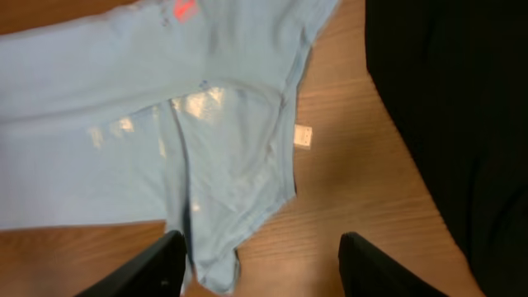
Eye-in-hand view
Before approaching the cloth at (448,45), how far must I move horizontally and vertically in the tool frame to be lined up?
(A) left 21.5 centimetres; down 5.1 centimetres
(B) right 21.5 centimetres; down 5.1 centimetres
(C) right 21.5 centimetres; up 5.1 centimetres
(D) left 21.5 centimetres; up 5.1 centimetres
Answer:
(C) right 21.5 centimetres; up 5.1 centimetres
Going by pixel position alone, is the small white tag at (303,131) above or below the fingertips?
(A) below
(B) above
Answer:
(B) above
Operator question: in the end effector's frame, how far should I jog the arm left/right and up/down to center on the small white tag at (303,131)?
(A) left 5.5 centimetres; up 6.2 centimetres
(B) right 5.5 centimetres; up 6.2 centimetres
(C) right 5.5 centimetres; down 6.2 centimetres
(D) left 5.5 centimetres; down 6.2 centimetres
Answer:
(C) right 5.5 centimetres; down 6.2 centimetres
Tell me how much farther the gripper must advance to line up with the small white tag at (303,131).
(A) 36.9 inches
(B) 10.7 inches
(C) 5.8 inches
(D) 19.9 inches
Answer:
(B) 10.7 inches
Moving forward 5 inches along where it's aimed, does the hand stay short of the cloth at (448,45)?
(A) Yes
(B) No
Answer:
(A) Yes
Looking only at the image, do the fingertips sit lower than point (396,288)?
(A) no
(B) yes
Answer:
(A) no
